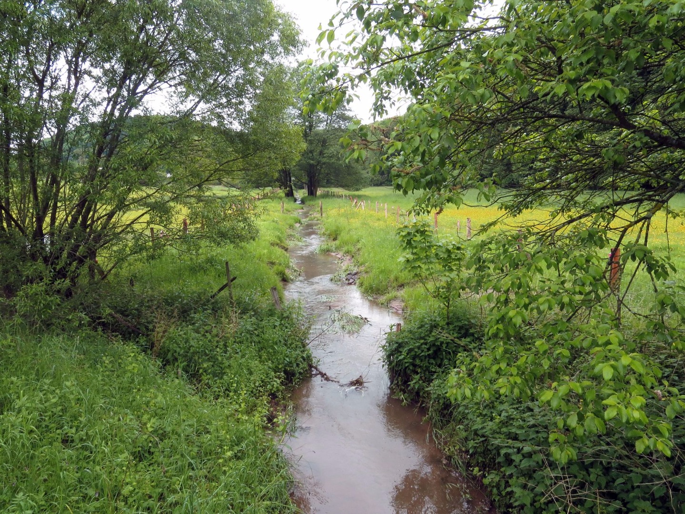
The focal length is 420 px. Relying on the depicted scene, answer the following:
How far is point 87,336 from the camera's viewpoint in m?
6.18

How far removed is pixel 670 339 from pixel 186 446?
14.3 ft

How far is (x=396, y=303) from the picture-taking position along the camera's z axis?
11203 millimetres

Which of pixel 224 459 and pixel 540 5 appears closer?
pixel 540 5

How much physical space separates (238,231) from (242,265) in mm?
3581

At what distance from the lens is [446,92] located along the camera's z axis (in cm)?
287

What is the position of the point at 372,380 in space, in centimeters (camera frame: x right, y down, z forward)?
(54, 220, 752)

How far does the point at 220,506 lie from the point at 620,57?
15.1 ft

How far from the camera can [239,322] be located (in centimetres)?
771

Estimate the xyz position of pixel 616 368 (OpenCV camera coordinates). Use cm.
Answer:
(151, 62, 234)

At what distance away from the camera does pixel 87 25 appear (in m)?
6.34

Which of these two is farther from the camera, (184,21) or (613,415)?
(184,21)

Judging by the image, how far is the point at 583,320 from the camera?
5.05 meters

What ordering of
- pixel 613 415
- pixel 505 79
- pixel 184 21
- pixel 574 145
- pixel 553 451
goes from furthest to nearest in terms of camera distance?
pixel 184 21, pixel 574 145, pixel 505 79, pixel 553 451, pixel 613 415

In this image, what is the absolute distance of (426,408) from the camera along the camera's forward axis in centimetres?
653

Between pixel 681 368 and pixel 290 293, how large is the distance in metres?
9.30

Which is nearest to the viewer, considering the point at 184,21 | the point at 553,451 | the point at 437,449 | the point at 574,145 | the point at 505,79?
the point at 553,451

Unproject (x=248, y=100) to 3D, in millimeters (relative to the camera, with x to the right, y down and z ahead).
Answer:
(-1907, -3179, 8625)

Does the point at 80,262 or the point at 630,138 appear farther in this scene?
the point at 80,262

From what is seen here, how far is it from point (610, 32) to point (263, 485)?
483 cm

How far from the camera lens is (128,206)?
703 cm

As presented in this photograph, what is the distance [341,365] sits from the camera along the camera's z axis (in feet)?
26.8

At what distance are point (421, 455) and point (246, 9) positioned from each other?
826cm
